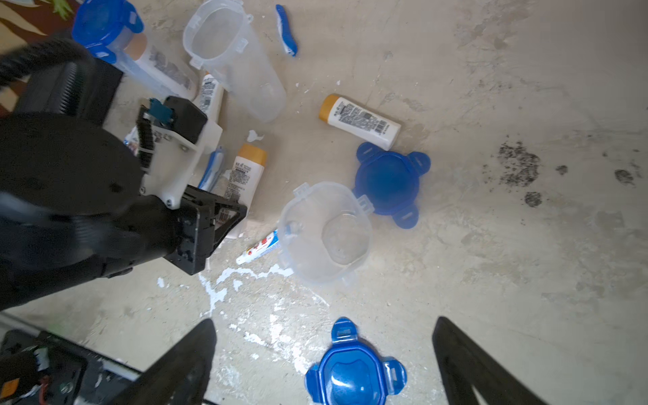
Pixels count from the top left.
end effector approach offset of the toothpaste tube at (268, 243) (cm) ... 21
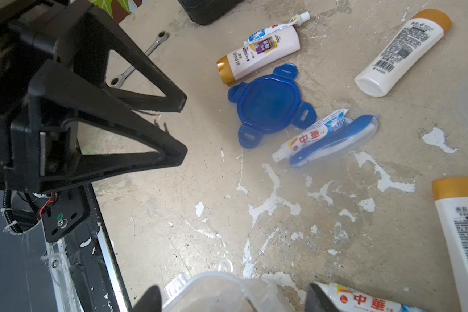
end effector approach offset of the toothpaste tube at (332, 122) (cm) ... 21
